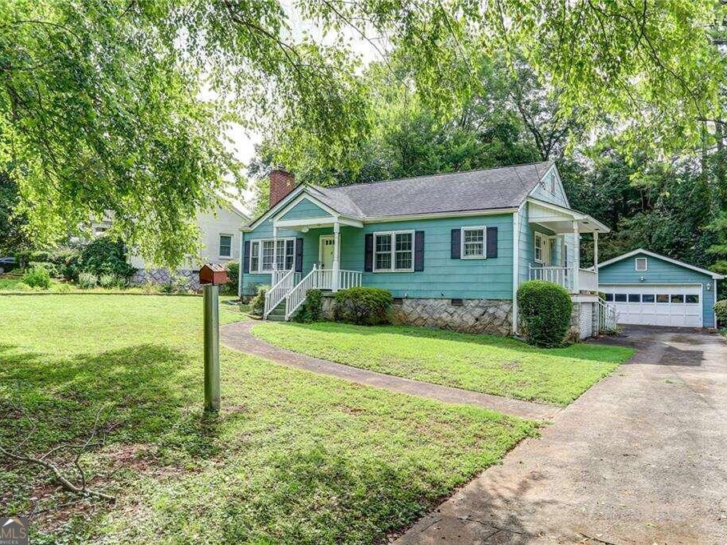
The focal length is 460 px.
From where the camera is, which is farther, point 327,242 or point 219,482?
point 327,242

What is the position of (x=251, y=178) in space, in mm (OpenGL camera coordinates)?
(-9737, 8228, -39787)

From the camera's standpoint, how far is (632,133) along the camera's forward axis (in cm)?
616

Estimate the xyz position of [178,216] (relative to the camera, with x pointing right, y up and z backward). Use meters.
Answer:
(-2.47, 0.75, -6.10)

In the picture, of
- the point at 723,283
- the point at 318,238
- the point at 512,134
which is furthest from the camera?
the point at 512,134

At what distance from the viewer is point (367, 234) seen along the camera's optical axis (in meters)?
17.2

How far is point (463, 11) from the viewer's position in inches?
225

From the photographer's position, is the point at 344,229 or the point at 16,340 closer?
the point at 16,340

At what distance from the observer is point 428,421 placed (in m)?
5.57

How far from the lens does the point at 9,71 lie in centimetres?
386

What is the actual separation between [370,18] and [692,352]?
43.6ft

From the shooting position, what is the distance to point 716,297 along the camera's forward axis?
22.9m

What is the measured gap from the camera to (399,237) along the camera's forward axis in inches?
656

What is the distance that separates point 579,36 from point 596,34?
18cm

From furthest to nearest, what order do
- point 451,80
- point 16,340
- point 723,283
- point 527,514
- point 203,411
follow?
point 723,283, point 16,340, point 451,80, point 203,411, point 527,514

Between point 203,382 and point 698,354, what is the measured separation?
44.4ft

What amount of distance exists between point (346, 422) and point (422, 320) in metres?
10.7

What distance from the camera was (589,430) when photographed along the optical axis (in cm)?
571

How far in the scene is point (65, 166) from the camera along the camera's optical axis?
443 cm

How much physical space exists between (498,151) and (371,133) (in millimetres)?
24025

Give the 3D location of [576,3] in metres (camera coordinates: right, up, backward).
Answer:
(2.38, 3.01, -5.17)

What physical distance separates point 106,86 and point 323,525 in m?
4.37

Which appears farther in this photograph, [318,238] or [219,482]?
[318,238]
